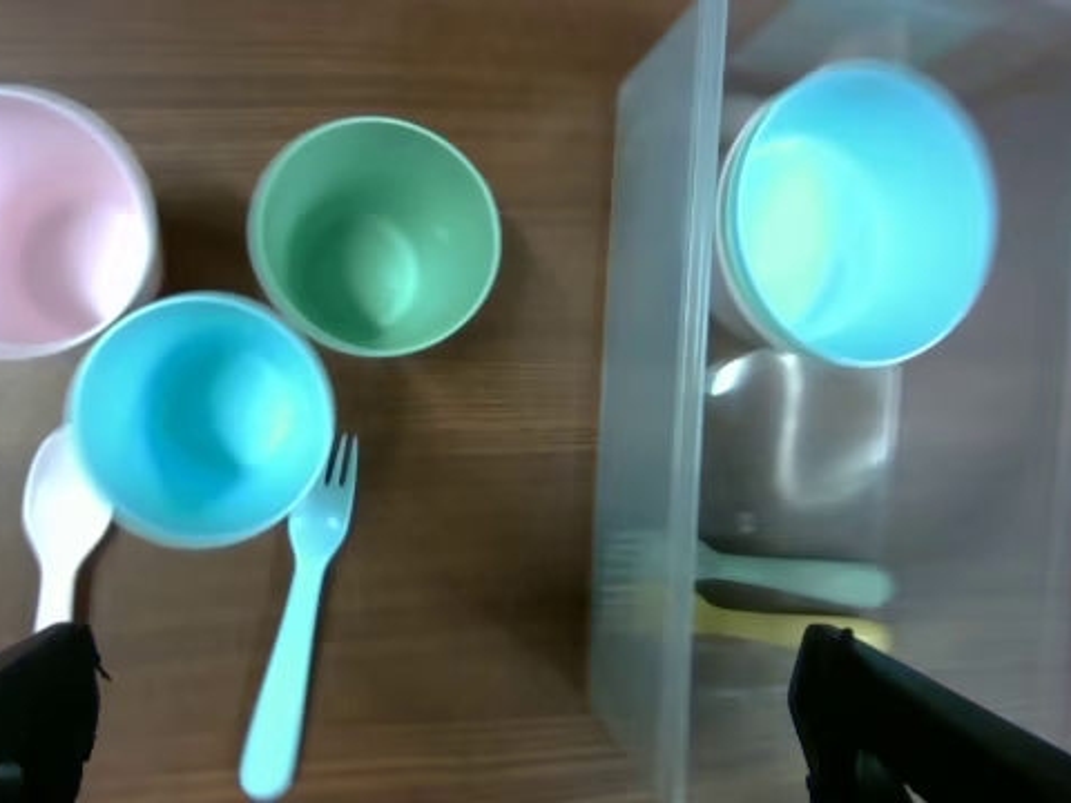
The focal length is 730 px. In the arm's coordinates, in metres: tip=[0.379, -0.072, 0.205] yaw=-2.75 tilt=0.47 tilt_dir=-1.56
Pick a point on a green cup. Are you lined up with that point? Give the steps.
Green cup: at (375, 237)
Spot straight below the gripper: (351, 471)
Gap right in the picture: about 0.010 m
Gap up in the picture: about 0.100 m
Picture right, in the arm's axes = (cos(yaw), sin(yaw)) = (cos(-2.75), sin(-2.75)) = (-0.924, -0.382)
Picture up, in the arm's axes = (-sin(yaw), cos(yaw)) = (0.382, -0.924)
Move = gap right * picture right + gap up * picture up = 0.010 * (-0.924, -0.382) + 0.100 * (0.382, -0.924) = (0.029, -0.096) m
New position = tip + move = (0.379, -0.072) + (0.029, -0.096) = (0.408, -0.168) m
Length of the move = sqrt(0.029^2 + (-0.096)^2) = 0.100 m
Lined up (within 0.02 m)? 0.100 >= 0.02, so no
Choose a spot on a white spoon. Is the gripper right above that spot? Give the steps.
White spoon: at (63, 505)
Spot straight below the gripper: (351, 471)
Gap right in the picture: about -0.114 m
Gap up in the picture: about -0.010 m
Picture right, in the arm's axes = (cos(yaw), sin(yaw)) = (cos(-2.75), sin(-2.75)) = (-0.924, -0.382)
Picture up, in the arm's axes = (-sin(yaw), cos(yaw)) = (0.382, -0.924)
Move = gap right * picture right + gap up * picture up = -0.114 * (-0.924, -0.382) + (-0.010) * (0.382, -0.924) = (0.102, 0.053) m
New position = tip + move = (0.379, -0.072) + (0.102, 0.053) = (0.481, -0.019) m
Length of the move = sqrt(0.102^2 + 0.053^2) = 0.115 m
Lined up (within 0.02 m)? 0.115 >= 0.02, so no
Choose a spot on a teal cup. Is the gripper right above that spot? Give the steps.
Teal cup: at (204, 400)
Spot straight below the gripper: (351, 471)
Gap right in the picture: about -0.061 m
Gap up in the picture: about 0.031 m
Picture right, in the arm's axes = (cos(yaw), sin(yaw)) = (cos(-2.75), sin(-2.75)) = (-0.924, -0.382)
Picture up, in the arm's axes = (-sin(yaw), cos(yaw)) = (0.382, -0.924)
Move = gap right * picture right + gap up * picture up = -0.061 * (-0.924, -0.382) + 0.031 * (0.382, -0.924) = (0.068, -0.005) m
New position = tip + move = (0.379, -0.072) + (0.068, -0.005) = (0.447, -0.077) m
Length of the move = sqrt(0.068^2 + (-0.005)^2) = 0.068 m
Lined up (within 0.02 m)? 0.068 >= 0.02, so no
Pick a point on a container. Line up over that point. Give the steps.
Container: at (987, 516)
Spot straight below the gripper: (351, 471)
Gap right in the picture: about 0.335 m
Gap up in the picture: about -0.030 m
Picture right, in the arm's axes = (cos(yaw), sin(yaw)) = (cos(-2.75), sin(-2.75)) = (-0.924, -0.382)
Picture up, in the arm's axes = (-sin(yaw), cos(yaw)) = (0.382, -0.924)
Move = gap right * picture right + gap up * picture up = 0.335 * (-0.924, -0.382) + (-0.030) * (0.382, -0.924) = (-0.321, -0.100) m
New position = tip + move = (0.379, -0.072) + (-0.321, -0.100) = (0.058, -0.172) m
Length of the move = sqrt((-0.321)^2 + (-0.100)^2) = 0.336 m
Lined up already (within 0.02 m)? 0.336 >= 0.02, so no
